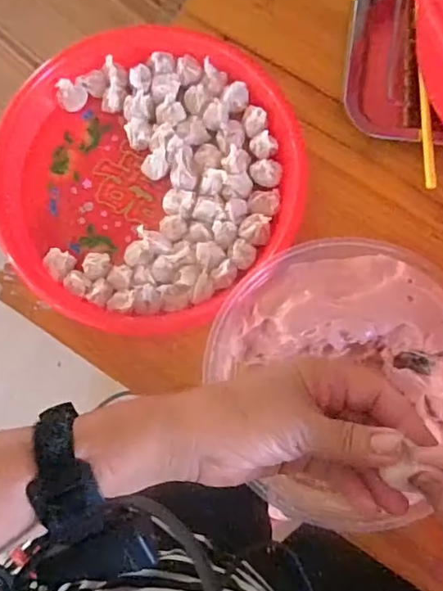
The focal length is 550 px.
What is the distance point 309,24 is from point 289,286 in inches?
10.46

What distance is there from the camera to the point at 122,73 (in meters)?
0.529

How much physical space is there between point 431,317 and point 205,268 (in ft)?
0.631

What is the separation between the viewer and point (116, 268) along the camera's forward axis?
0.488m

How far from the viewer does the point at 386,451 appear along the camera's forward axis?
292mm

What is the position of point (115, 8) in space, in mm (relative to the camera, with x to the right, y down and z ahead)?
(-247, -662, 1301)

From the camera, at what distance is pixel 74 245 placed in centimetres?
50.7

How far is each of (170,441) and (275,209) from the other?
0.279 meters

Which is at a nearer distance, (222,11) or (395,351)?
(395,351)

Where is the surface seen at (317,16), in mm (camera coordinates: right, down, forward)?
(91, -267, 558)

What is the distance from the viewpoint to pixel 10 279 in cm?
50.6

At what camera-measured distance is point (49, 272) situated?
48.8 centimetres

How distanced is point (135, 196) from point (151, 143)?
1.96 inches

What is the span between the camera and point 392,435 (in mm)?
296

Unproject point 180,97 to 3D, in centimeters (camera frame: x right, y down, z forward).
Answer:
(-4.0, -18.8, 53.6)

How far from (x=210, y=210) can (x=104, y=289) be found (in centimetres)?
11.9

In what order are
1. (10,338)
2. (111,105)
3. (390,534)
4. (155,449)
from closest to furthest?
(155,449)
(390,534)
(111,105)
(10,338)

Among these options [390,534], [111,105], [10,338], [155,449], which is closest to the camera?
[155,449]

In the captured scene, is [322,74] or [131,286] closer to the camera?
[131,286]

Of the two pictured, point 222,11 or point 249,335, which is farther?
point 222,11

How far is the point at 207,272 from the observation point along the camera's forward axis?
0.489m

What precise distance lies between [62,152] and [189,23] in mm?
174

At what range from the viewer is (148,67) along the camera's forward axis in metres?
0.530
